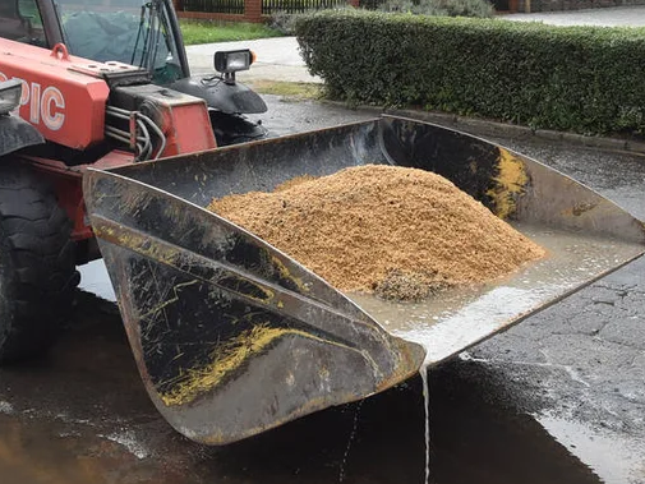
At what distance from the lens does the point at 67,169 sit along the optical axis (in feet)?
18.3

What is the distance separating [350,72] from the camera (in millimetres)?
15266

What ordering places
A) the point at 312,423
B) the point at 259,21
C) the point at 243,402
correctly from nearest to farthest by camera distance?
the point at 243,402, the point at 312,423, the point at 259,21

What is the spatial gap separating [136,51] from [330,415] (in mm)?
2244

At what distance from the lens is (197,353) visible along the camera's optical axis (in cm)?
439

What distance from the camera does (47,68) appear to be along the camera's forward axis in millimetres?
5527

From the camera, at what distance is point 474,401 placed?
554 centimetres

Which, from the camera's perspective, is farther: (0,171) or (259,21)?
(259,21)

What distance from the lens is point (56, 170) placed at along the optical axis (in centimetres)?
563

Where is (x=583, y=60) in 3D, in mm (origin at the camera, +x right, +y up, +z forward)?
(2806, 1971, 12675)

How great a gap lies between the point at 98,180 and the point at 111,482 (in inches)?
47.1

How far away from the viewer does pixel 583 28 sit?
13.1 metres

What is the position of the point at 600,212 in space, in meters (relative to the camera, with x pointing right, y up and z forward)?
(1.35, 0.15, 5.77)

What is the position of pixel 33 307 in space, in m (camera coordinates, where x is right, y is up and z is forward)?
(-1.33, -0.30, 5.23)

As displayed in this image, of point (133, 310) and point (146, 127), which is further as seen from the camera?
point (146, 127)

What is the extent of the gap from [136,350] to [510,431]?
69.0 inches

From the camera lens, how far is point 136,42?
6.13 m

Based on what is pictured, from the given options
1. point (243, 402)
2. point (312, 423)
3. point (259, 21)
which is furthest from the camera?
point (259, 21)

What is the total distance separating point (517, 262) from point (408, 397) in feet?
2.78

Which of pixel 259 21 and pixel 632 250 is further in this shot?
pixel 259 21

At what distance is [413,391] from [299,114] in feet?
30.7

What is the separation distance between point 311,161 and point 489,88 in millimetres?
8143

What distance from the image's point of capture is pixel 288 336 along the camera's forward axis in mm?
4129
